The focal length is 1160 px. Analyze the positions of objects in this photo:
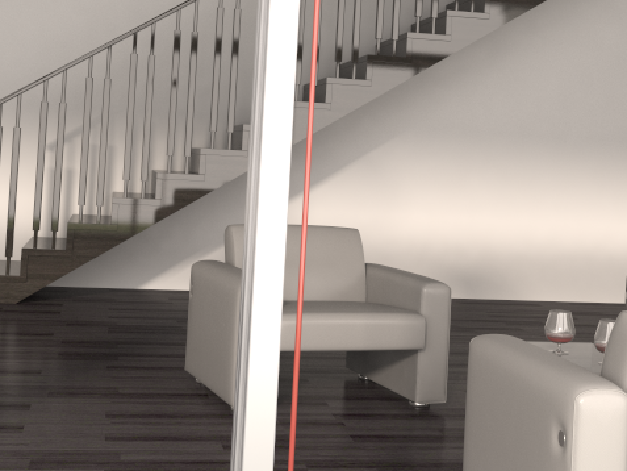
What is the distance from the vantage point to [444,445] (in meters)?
4.40

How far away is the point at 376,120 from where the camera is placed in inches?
354

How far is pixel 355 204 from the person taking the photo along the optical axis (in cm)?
901

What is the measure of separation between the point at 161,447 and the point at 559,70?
5.98 meters

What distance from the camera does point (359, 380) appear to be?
5.59 metres

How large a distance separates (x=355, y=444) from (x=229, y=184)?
4.68 metres

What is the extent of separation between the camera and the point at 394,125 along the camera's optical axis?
29.6 feet

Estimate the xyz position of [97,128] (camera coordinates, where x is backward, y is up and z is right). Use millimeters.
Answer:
(-8639, 793, -1588)

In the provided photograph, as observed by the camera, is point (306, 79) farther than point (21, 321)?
Yes

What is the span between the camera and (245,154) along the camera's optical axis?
7831mm

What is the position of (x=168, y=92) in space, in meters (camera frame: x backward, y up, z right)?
(-8.70, 1.07, -1.08)

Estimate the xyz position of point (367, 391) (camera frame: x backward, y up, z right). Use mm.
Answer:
(-5344, -695, 245)

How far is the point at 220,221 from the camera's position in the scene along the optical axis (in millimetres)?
8839

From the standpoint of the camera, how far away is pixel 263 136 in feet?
6.84

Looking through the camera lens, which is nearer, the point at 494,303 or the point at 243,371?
the point at 243,371

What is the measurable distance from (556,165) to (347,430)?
520 centimetres

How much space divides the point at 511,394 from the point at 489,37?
6356 mm

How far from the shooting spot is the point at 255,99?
216 centimetres

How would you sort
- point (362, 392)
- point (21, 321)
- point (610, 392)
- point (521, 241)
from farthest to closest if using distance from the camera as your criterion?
point (521, 241), point (21, 321), point (362, 392), point (610, 392)

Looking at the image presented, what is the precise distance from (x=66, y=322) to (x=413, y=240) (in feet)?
10.2

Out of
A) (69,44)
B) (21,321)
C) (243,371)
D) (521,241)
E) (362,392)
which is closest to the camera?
(243,371)

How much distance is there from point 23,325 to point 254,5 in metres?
3.22

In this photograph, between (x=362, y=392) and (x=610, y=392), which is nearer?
(x=610, y=392)
